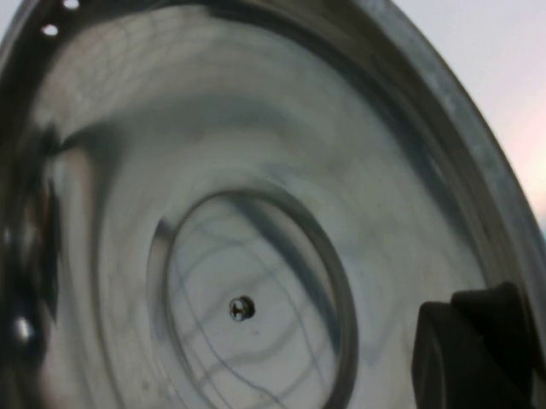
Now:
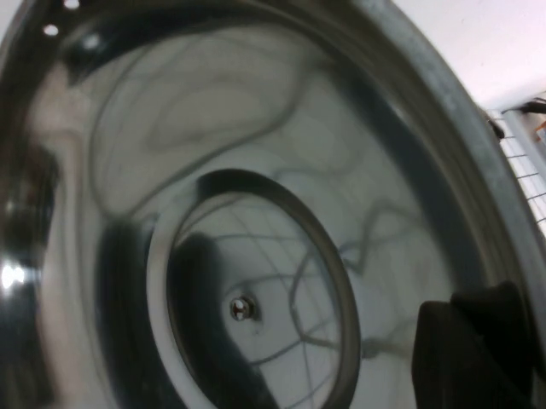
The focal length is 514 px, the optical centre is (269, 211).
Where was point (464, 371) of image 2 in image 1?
on the gripper
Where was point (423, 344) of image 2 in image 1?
on the gripper
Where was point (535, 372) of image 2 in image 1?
on the gripper
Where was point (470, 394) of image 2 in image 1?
on the gripper
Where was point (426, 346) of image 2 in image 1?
on the gripper
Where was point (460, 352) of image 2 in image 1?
on the gripper
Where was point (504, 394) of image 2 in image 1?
on the gripper
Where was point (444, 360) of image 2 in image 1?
on the gripper
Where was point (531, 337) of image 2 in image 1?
on the gripper
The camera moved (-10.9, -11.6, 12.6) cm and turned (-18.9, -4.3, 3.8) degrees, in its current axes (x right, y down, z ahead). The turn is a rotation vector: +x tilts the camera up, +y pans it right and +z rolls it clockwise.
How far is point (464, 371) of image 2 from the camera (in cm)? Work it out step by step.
In image 1: it moves with the camera, so can't triangulate
Depth by eye ~ 8.2 cm
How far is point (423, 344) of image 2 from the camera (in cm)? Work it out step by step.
In image 1: it moves with the camera, so can't triangulate
Depth by eye ~ 10.5 cm
